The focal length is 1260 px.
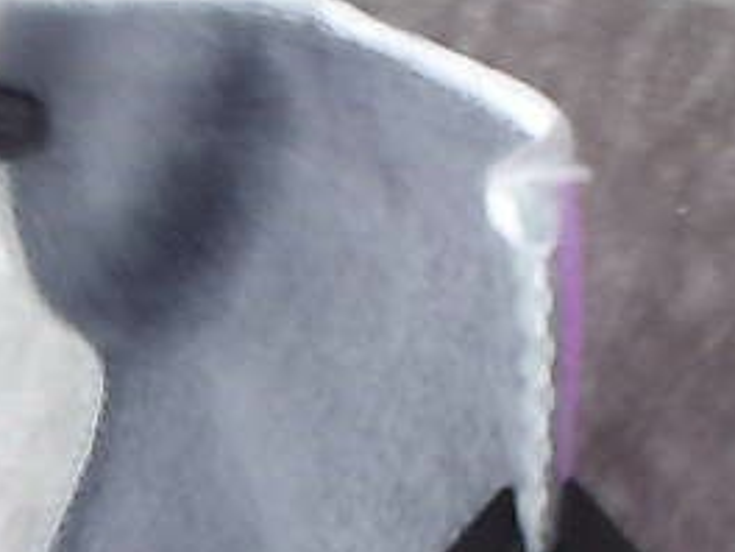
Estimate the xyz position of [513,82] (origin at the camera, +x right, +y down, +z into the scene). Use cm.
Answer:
(3.0, -4.1, 26.2)

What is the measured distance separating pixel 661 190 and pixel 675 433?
45mm

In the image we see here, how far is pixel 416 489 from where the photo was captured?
24.5cm

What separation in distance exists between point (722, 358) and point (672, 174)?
3.8 cm

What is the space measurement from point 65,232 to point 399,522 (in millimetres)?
138

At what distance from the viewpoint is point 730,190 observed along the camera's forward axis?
0.710ft

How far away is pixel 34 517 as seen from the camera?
0.358 m

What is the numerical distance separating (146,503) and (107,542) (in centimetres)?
1.8

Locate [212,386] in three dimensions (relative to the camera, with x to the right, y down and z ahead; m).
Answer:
(-0.036, 0.026, 0.308)

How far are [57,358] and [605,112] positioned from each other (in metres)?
0.193

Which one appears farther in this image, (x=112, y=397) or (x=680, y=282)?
(x=112, y=397)

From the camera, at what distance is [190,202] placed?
0.314 metres

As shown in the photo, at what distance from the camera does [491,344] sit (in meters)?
0.230

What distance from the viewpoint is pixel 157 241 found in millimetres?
322

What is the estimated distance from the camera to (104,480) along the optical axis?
1.107 feet

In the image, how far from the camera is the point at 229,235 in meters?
0.307

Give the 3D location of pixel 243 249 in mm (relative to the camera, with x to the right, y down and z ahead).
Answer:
(-29, -6, 304)

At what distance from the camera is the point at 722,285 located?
213 mm
